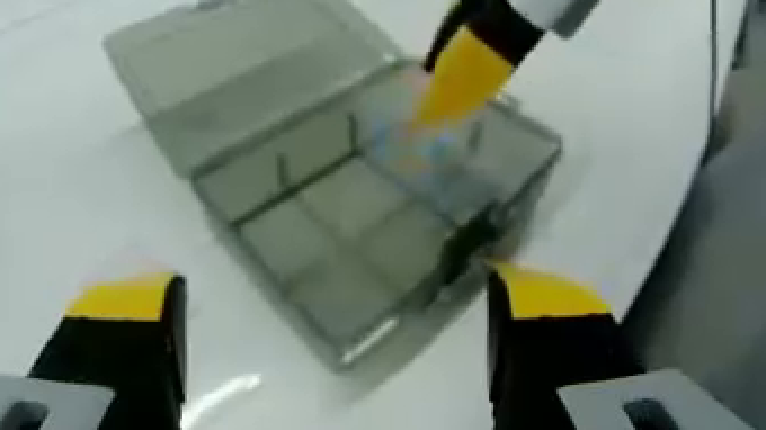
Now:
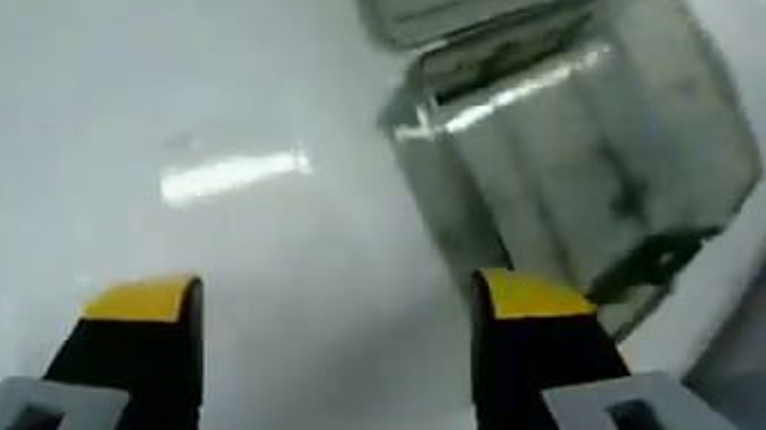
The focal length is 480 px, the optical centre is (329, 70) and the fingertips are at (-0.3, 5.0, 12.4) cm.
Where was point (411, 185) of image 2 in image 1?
[245, 275]
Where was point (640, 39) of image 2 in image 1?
[402, 108]
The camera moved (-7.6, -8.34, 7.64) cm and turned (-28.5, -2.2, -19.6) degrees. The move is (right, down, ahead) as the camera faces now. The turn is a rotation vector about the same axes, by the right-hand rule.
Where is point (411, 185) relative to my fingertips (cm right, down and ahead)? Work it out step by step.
Match in image 1: (245, 275)
Lens distortion: large, but it mostly cancels out here
Without the rotation = (245, 275) rotated by (28.5, 2.2, 19.6) degrees = (249, -5)
Shift in y = -5 - 185 = -190 px
Pixels from centre = -5 - 70 = -75 px
Depth = (focal length × move down - pixels from centre × move ahead) / shift = (480 × (-8.34) - (-75) × 7.64) / (-190) = (-4003.2 - (-573)) / (-190) = -3430.2 / (-190) = 18.1 cm
Right of the camera ≈ 3.2 cm
Down from the camera ≈ 4.5 cm
Offset = (right, down, depth) - fingertips = (3.2, 4.5, 18.1) - (-0.3, 5.0, 12.4) = (3.5, -0.5, 5.7) cm
Between the fingers? no
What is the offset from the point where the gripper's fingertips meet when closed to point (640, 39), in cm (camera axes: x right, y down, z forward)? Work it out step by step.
Match in image 1: (402, 108)
Lens distortion: too large to triangulate
Depth by eye ≈ 21.5 cm
Right of the camera ≈ 16.5 cm
Down from the camera ≈ -1.6 cm
Offset = (right, down, depth) - fingertips = (16.5, -1.6, 21.5) - (-0.3, 5.0, 12.4) = (16.8, -6.6, 9.1) cm
Between the fingers? no
